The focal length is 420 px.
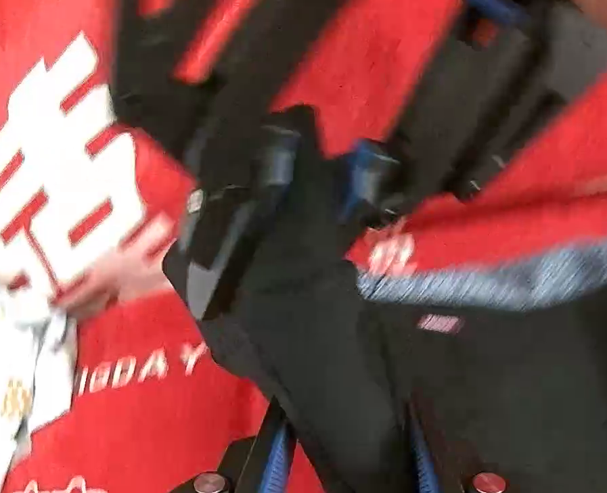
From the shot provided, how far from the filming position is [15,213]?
37.7 cm

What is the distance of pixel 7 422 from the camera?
13.86 inches

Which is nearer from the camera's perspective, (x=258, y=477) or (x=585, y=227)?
(x=258, y=477)

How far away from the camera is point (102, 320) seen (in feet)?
1.480

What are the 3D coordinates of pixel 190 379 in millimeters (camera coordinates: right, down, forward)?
(-103, 115, 348)

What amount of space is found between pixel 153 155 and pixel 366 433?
29.7cm

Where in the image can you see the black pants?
(551, 410)

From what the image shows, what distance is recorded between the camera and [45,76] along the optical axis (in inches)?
12.18

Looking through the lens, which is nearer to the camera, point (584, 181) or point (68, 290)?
point (584, 181)

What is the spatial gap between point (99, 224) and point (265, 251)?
328 millimetres

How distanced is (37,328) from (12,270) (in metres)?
0.077

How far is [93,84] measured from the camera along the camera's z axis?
0.312 m

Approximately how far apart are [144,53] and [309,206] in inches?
2.20

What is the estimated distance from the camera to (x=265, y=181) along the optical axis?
3.62 inches

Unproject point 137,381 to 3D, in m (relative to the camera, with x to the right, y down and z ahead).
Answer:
(-0.163, 0.125, 0.364)

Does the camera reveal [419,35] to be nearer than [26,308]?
Yes

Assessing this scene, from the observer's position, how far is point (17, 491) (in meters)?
0.314

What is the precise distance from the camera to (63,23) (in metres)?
0.282
